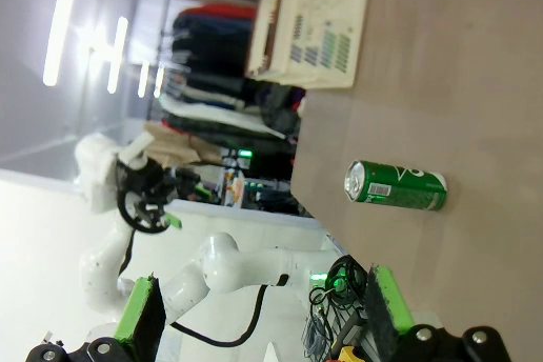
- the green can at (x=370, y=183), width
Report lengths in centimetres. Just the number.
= 4.9
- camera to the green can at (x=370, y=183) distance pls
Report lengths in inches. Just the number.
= 17.0
